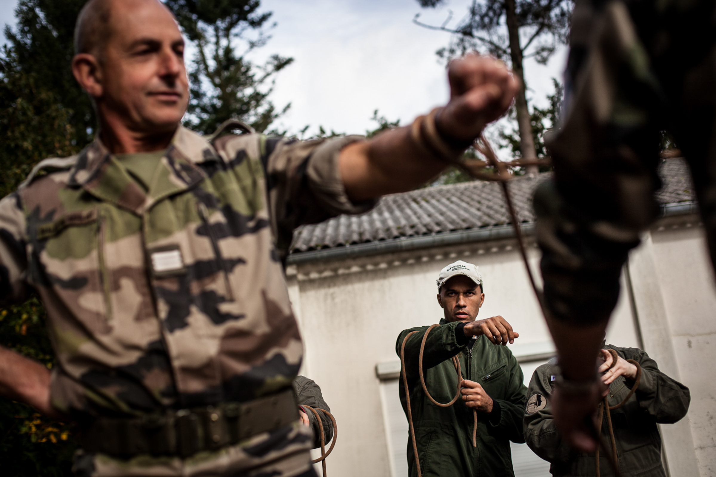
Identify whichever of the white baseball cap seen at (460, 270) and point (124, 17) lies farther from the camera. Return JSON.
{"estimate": "white baseball cap seen at (460, 270)"}
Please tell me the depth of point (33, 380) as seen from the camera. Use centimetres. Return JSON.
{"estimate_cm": 213.8}
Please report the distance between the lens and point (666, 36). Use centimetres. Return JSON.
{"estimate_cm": 178.5}
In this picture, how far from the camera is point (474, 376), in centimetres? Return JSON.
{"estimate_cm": 405.0}
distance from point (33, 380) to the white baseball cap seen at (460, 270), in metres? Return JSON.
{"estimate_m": 2.281}
